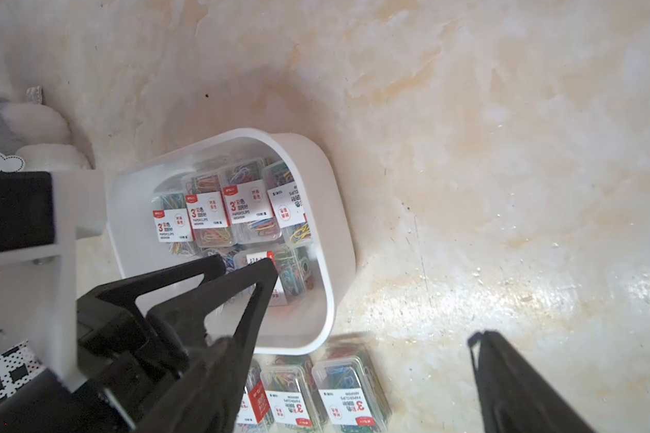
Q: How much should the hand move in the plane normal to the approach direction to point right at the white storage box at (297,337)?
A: left: 0.047 m, down: 0.150 m
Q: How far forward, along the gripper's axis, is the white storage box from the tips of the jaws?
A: 0.129 m
